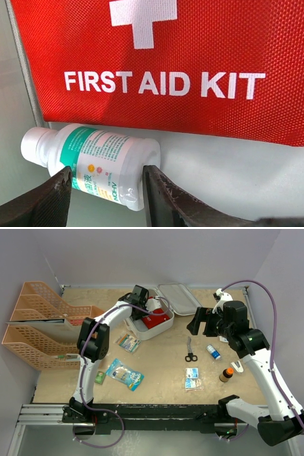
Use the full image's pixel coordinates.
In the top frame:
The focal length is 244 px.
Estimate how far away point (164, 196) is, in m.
0.10
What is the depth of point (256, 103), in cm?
11.0
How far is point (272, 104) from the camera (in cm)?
10.7
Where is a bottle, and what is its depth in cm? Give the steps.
Location: (96, 156)
Opposite edges: (77, 189), (99, 130)
Apparent size = sqrt((99 - 77)^2 + (189 - 130)^2) = 63 px
Real size ≈ 4.1 cm
Distance = focal length * real size / apparent size = 244 * 4.1 / 63 = 15.9 cm
